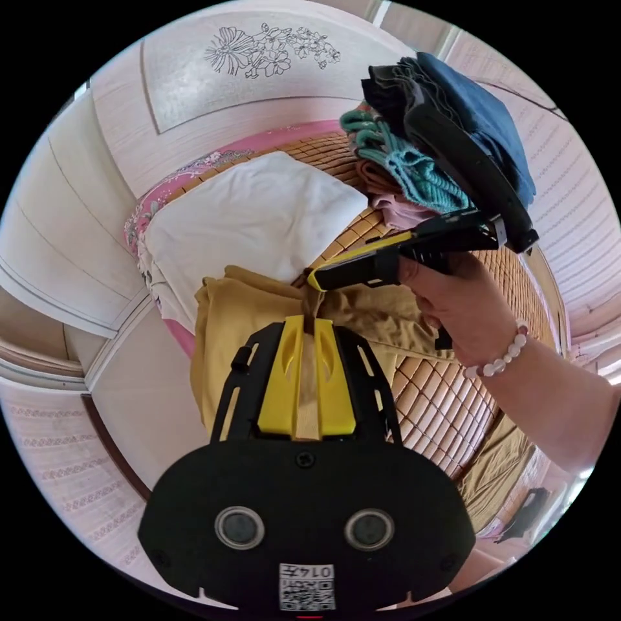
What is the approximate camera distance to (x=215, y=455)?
0.142ft

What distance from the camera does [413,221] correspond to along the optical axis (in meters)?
0.283

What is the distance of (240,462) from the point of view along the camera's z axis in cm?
4.3

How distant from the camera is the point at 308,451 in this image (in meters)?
0.047

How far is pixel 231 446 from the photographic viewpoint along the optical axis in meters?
0.047

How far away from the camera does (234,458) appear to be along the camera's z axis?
4.4cm
